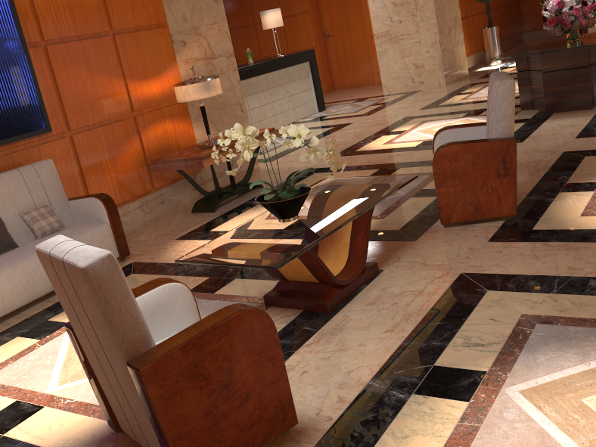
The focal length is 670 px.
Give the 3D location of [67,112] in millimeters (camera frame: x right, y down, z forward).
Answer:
(-2061, -995, 5967)

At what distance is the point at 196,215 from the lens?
6600mm

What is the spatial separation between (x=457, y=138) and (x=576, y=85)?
3.40m

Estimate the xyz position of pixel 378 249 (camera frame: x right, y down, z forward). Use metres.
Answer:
(0.55, 0.18, 4.62)

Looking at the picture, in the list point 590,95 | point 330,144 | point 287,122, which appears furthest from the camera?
point 287,122

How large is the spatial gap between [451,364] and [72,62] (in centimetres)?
457

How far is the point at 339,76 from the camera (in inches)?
612

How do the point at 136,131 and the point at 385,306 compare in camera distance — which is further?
the point at 136,131

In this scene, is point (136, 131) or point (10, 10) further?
point (136, 131)

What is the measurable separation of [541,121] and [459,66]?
5.90 m

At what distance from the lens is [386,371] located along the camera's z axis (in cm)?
304

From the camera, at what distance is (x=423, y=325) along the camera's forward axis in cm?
340

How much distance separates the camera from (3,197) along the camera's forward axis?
16.8 ft

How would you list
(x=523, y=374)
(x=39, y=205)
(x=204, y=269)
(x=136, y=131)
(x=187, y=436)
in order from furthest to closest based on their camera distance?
1. (x=136, y=131)
2. (x=39, y=205)
3. (x=204, y=269)
4. (x=523, y=374)
5. (x=187, y=436)

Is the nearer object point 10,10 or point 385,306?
point 385,306

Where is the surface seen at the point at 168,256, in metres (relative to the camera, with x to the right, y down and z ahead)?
(-1.06, 0.26, 5.47)

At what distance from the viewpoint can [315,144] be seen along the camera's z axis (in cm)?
361

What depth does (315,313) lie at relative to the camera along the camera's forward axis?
3805mm

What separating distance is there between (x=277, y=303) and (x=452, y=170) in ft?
5.14

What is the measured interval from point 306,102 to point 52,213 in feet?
24.5

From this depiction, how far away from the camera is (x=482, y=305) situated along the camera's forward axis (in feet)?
11.4

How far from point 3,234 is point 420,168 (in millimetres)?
3832

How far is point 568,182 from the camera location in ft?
17.1
